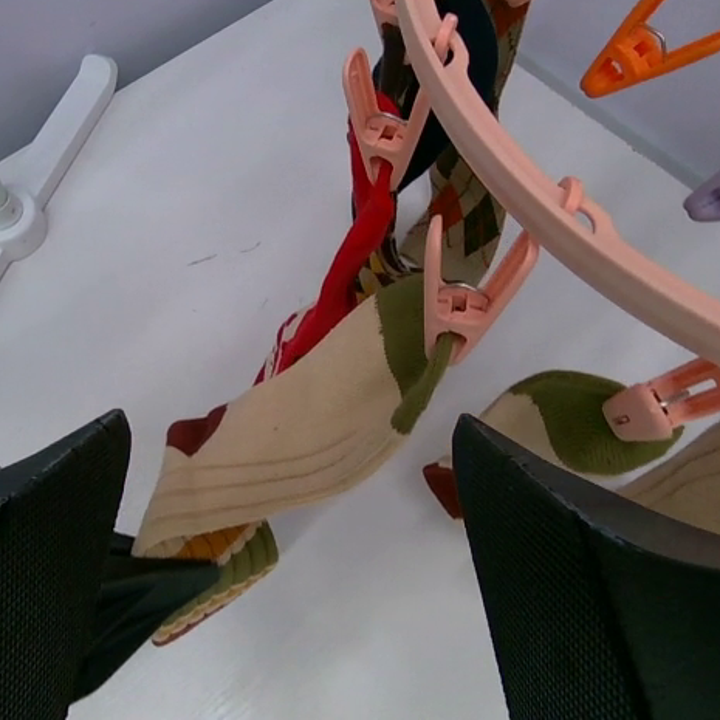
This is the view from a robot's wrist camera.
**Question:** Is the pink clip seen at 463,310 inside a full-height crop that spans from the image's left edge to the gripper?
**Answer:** no

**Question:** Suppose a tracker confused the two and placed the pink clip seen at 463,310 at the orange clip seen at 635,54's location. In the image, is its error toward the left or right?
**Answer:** right

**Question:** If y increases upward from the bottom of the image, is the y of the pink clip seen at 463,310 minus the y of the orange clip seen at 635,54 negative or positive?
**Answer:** negative

